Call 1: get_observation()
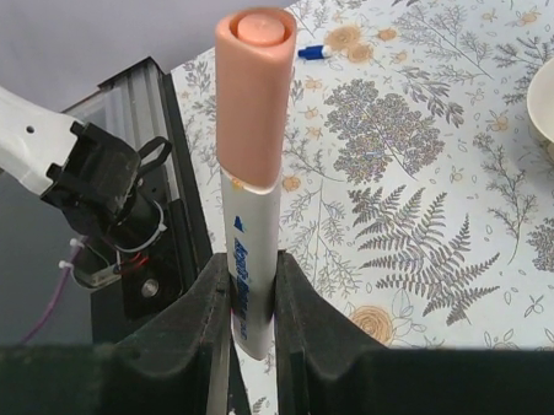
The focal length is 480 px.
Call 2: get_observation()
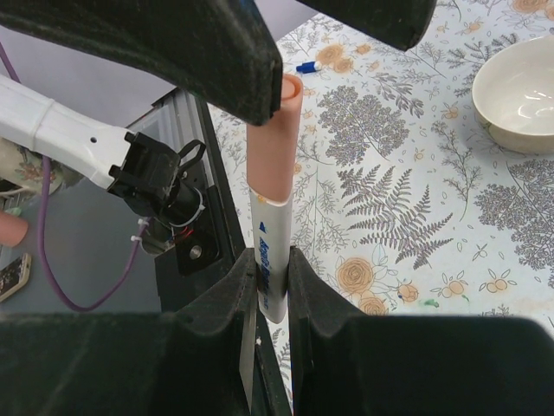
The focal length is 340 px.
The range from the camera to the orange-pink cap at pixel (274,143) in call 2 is 7.7 centimeters.
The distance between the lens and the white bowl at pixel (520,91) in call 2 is 35.1 centimeters.
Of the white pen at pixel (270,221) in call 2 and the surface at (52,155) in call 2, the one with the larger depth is the surface at (52,155) in call 2.
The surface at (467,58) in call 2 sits 42.7 centimeters from the camera.
